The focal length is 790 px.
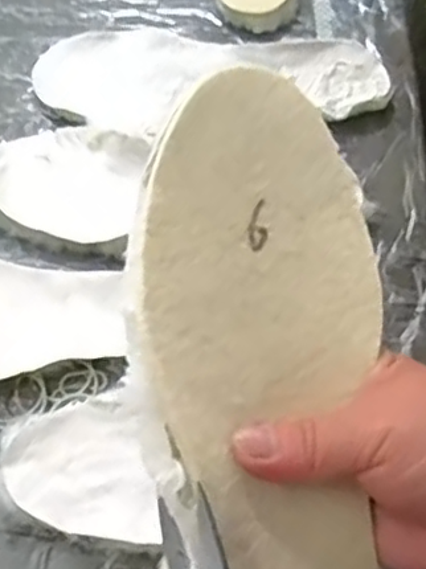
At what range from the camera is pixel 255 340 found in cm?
28.7

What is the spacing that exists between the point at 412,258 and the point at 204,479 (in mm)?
352

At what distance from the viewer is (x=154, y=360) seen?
266 millimetres

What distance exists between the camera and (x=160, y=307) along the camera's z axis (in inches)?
10.69

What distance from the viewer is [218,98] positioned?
0.29 metres

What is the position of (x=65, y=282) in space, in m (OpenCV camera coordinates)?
(-0.100, -0.002, 0.544)

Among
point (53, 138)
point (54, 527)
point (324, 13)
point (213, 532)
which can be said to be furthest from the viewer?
point (324, 13)

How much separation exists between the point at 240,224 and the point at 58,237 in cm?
30.6

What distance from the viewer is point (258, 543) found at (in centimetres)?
28.1

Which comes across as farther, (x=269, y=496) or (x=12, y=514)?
(x=12, y=514)

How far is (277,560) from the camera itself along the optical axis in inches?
11.19

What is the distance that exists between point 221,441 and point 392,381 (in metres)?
0.07

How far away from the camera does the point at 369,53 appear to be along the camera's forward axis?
640 mm

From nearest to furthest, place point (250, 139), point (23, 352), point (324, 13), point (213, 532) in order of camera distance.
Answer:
point (213, 532) < point (250, 139) < point (23, 352) < point (324, 13)

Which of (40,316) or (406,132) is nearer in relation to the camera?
(40,316)

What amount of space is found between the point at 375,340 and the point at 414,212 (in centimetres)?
31.5

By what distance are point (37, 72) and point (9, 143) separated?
75mm

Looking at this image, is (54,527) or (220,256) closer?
(220,256)

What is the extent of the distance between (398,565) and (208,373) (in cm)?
10.4

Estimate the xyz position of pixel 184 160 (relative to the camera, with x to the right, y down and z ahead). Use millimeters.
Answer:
(-10, -44, 281)

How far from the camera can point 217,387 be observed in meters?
0.28

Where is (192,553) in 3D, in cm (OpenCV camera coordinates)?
(-0.7, 8.8, 26.4)

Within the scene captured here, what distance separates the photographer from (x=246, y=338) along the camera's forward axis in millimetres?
286
